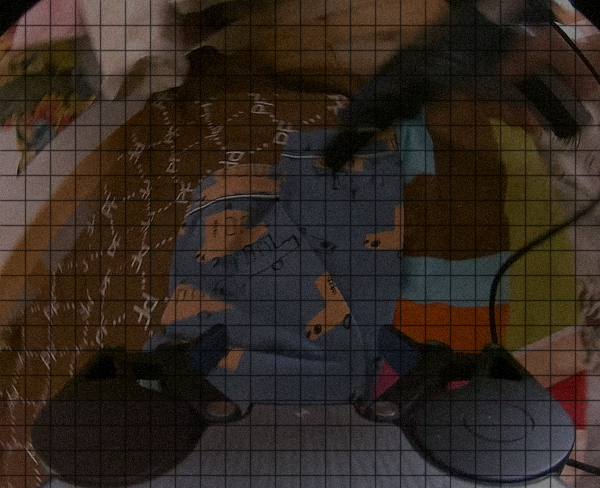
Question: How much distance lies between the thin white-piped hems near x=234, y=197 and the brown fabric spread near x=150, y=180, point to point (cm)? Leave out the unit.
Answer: 21

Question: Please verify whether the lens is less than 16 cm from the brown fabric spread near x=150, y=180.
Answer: no

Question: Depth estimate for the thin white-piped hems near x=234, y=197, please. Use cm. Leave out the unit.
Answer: 25

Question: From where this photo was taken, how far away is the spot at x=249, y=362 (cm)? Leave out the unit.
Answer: 18

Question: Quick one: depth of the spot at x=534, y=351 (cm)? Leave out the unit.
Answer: 14

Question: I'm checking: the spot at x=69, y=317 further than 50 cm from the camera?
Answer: no

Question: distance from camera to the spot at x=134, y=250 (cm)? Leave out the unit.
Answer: 29

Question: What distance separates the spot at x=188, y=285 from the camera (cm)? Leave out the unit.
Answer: 22

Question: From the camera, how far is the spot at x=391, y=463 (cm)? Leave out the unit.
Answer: 4

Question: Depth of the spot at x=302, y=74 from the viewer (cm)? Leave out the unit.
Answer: 35

